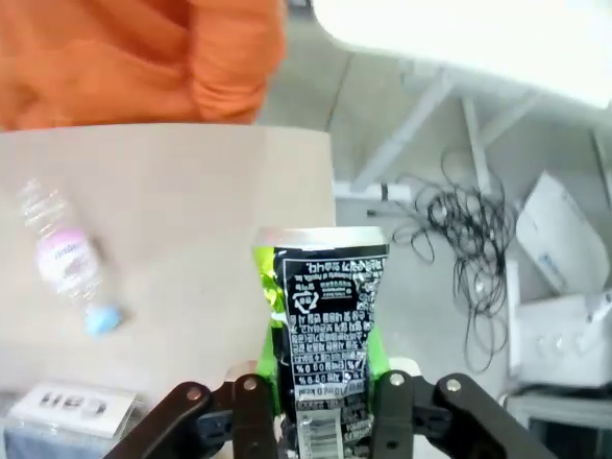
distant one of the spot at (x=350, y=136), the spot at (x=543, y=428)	The spot at (x=350, y=136)
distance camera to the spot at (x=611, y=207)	163 cm
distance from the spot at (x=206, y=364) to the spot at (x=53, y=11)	36 cm
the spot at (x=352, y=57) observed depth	150 cm
